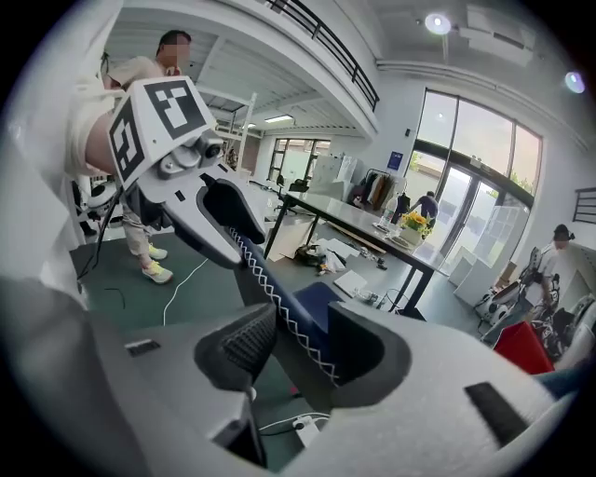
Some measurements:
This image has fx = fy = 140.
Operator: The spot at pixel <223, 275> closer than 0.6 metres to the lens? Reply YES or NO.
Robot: NO
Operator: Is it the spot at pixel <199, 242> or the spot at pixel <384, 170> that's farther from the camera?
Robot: The spot at pixel <384, 170>
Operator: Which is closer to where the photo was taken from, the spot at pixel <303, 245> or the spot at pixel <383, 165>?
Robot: The spot at pixel <303, 245>
